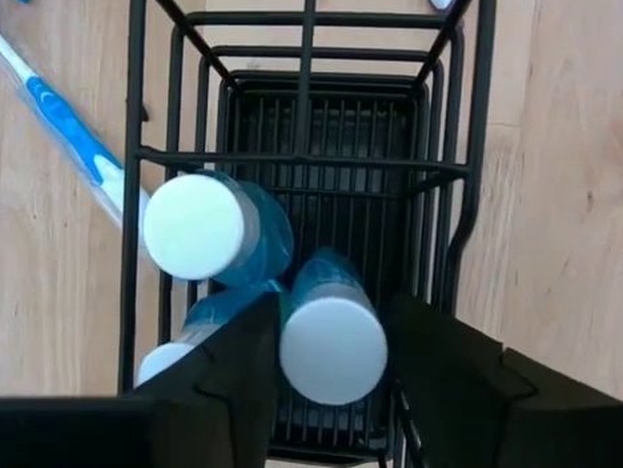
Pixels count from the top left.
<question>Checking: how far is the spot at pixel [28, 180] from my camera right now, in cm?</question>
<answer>19.6 centimeters</answer>
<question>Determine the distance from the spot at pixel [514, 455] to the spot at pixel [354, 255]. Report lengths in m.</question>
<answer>0.125 meters</answer>
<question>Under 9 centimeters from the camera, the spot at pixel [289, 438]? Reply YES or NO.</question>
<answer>NO</answer>
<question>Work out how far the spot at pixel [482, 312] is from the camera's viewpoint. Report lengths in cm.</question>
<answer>18.8 centimeters</answer>
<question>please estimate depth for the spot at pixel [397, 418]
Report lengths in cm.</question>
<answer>17.6 centimeters</answer>
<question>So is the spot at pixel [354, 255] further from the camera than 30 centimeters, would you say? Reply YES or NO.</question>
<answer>NO</answer>
